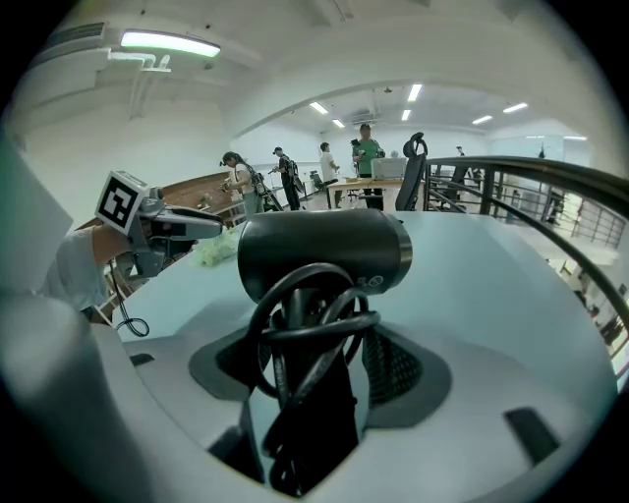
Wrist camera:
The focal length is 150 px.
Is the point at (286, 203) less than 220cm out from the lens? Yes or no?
no

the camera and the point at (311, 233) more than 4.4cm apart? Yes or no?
yes

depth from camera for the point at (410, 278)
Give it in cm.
22.8

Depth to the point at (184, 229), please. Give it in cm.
17.3

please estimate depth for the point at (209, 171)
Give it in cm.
234.7

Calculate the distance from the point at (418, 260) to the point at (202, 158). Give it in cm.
347.2

